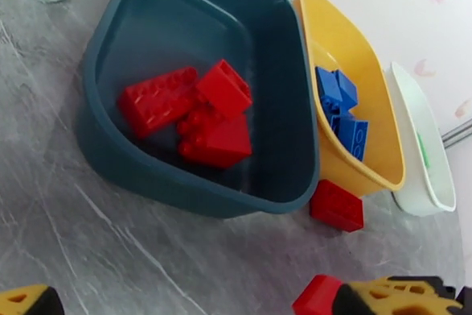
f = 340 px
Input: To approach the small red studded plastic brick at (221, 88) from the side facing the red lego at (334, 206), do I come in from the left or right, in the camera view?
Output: Right
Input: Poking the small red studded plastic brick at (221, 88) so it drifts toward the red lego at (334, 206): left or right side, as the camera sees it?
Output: Left
